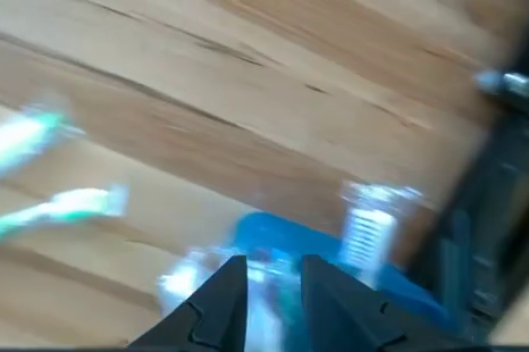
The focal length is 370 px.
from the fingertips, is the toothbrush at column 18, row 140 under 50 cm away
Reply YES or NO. YES
